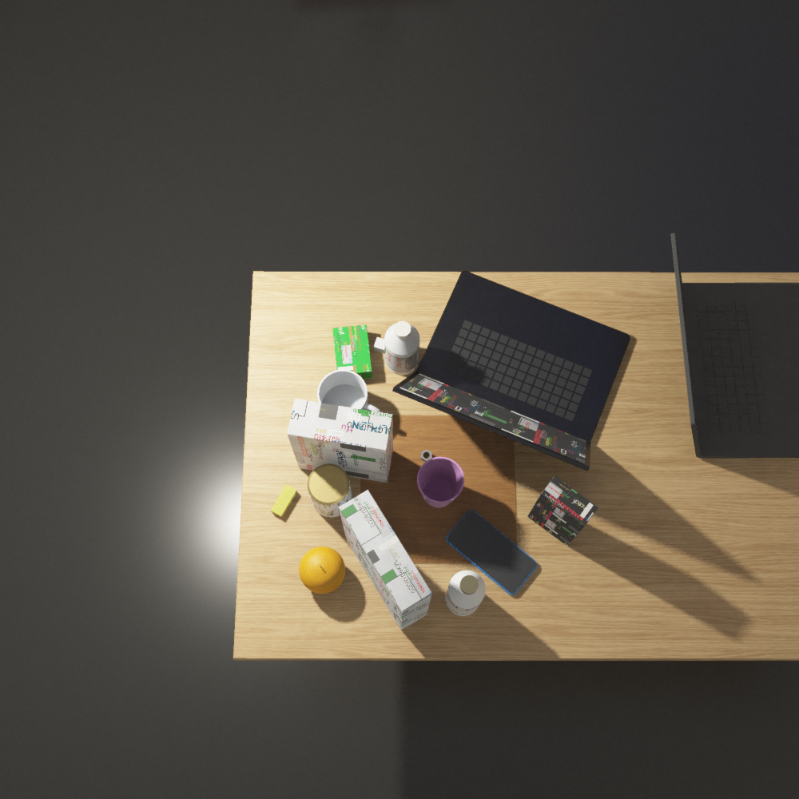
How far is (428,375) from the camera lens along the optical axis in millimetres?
1924

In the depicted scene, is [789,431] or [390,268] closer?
[789,431]

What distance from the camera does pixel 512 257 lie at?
2.891 m

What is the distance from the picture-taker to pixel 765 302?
197.6 cm

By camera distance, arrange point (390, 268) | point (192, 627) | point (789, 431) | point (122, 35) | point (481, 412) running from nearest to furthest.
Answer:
point (481, 412) < point (789, 431) < point (192, 627) < point (390, 268) < point (122, 35)

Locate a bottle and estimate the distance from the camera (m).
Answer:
(465, 593), 1.642 m

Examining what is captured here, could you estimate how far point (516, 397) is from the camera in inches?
75.22

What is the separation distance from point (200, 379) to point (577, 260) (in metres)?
1.114

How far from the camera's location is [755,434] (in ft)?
6.198

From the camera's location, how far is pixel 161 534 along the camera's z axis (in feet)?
8.633

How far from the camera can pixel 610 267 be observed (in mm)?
2883

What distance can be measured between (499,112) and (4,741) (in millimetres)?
2202

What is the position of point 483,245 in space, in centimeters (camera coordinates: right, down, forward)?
(24.2, -44.2, 290.3)

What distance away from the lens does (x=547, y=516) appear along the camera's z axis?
5.772 ft

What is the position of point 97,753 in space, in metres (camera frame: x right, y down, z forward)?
(-0.737, 0.861, 2.458)

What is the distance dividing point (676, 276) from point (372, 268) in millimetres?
1256

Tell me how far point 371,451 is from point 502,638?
1.373ft

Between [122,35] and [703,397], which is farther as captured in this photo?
[122,35]
